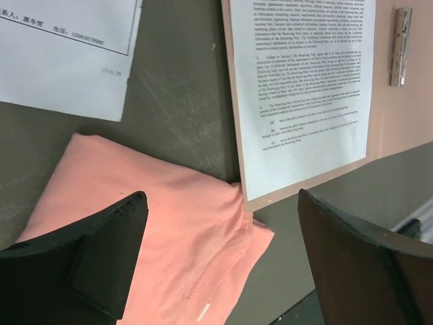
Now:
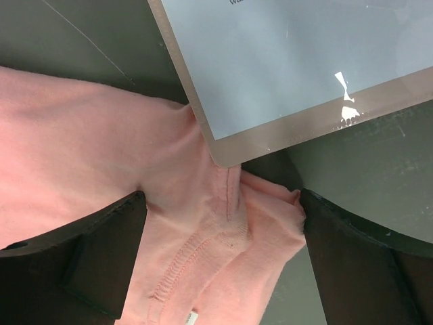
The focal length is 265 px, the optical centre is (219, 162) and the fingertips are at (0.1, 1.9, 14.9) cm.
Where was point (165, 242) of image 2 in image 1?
[203, 259]
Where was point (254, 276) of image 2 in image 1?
[244, 271]
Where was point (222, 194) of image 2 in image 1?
[245, 226]
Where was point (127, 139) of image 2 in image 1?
[209, 200]
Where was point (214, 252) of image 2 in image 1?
[228, 260]
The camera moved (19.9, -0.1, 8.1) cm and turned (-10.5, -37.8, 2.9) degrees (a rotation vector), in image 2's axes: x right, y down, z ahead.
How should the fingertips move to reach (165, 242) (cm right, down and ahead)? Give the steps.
In image 1: (203, 259)
Lens distortion: small
With the camera's turn undone = (203, 259) rotated by (10.5, 37.8, -2.9) degrees = (401, 215)
Disparity in x = 401 - 165 = 236 px
Pixels from centre = 401 - 219 = 182 px
Depth = (focal length * move right - pixels from centre * move ahead) / disparity = (265 * 19.9 - 182 * 8.1) / 236 = (5273.5 - 1474.2) / 236 = 3799.3 / 236 = 16.1 cm
Right of the camera = (x - centre x) * depth / focal length = (165 - 219) * 16.1 / 265 = -3.3 cm
Down from the camera = (y - centre y) * depth / focal length = (242 - 162) * 16.1 / 265 = 4.9 cm
Offset = (right, down, depth) - fingertips = (-3.3, 4.9, 16.1) - (0.1, 1.9, 14.9) = (-3.4, 3.0, 1.2) cm
Would the fingertips close on that exact spot? no
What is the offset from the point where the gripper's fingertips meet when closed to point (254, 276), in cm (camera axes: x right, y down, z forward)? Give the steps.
In image 1: (244, 271)
Lens distortion: small
With the camera's turn undone = (244, 271) rotated by (10.5, 37.8, -2.9) degrees = (464, 237)
Disparity in x = 464 - 254 = 210 px
Pixels from centre = 464 - 219 = 245 px
Depth = (focal length * move right - pixels from centre * move ahead) / disparity = (265 * 19.9 - 245 * 8.1) / 210 = (5273.5 - 1984.5) / 210 = 3289 / 210 = 15.7 cm
Right of the camera = (x - centre x) * depth / focal length = (254 - 219) * 15.7 / 265 = 2.1 cm
Down from the camera = (y - centre y) * depth / focal length = (276 - 162) * 15.7 / 265 = 6.8 cm
Offset = (right, down, depth) - fingertips = (2.1, 6.8, 15.7) - (0.1, 1.9, 14.9) = (2.0, 4.9, 0.8) cm
Would the fingertips close on that exact spot? no
